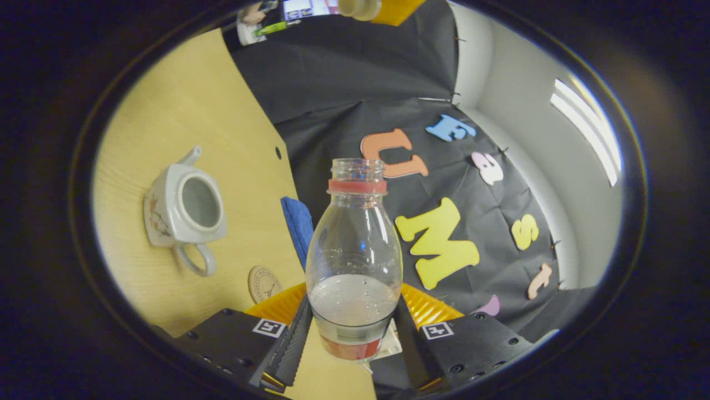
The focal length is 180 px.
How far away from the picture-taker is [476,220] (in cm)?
71.2

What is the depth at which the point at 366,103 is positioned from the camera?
107.7cm

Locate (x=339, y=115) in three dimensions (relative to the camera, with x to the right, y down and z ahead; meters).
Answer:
(-0.106, -0.633, 1.001)

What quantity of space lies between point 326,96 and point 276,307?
117.7 centimetres

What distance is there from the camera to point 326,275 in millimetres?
90

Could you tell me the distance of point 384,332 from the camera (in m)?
0.097

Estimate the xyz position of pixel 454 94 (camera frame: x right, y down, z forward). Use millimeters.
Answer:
(928, -1177, 1194)

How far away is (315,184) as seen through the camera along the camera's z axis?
2.539ft

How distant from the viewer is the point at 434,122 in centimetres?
105.0

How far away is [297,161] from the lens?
2.735 feet

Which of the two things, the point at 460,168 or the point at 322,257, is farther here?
the point at 460,168

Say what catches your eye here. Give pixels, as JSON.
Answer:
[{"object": "wooden table", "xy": [183, 110]}, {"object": "round coaster", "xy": [264, 284]}, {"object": "water bottle", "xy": [355, 261]}, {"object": "teapot lid", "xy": [359, 6]}]

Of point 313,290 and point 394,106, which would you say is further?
point 394,106

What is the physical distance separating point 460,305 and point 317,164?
0.964m

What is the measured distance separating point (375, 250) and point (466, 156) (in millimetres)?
1117

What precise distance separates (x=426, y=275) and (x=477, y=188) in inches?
23.37

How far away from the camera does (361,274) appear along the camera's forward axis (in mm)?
87

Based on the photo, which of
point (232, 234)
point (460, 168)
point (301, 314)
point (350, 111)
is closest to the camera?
point (301, 314)
